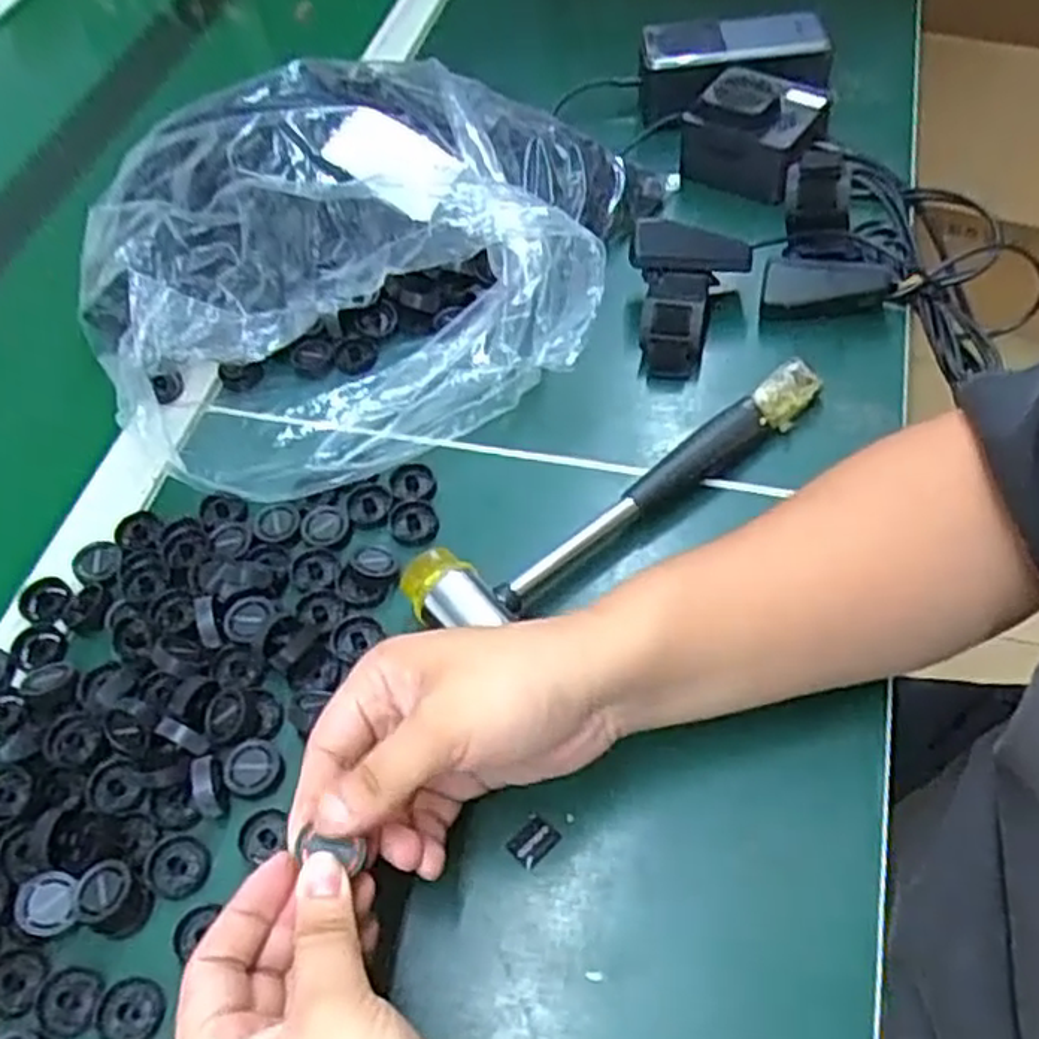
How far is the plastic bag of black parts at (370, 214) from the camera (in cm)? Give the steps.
Opposite edges: (81, 279), (605, 279)
Real span ≈ 31.5 cm
Span in pixels = 605 - 81 = 524 px
Focal length ≈ 930 px
Depth = focal length * real span / span in pixels = 930 * 31.5 / 524 = 55.9 cm
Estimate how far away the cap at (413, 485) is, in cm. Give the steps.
Opposite edges: (389, 483), (437, 483)
Real span ≈ 2.6 cm
Span in pixels = 437 - 389 = 48 px
Depth = focal length * real span / span in pixels = 930 * 2.6 / 48 = 50.4 cm
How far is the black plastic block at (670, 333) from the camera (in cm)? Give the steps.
Opposite edges: (678, 272), (669, 381)
Real span ≈ 6.4 cm
Span in pixels = sqrt((678 - 669)^2 + (381 - 272)^2) = 109 px
Depth = focal length * real span / span in pixels = 930 * 6.4 / 109 = 54.6 cm
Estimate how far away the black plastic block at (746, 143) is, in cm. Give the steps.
Opposite edges: (684, 112), (808, 148)
Real span ≈ 8.7 cm
Span in pixels = sqrt((808 - 684)^2 + (148 - 112)^2) = 129 px
Depth = focal length * real span / span in pixels = 930 * 8.7 / 129 = 62.7 cm
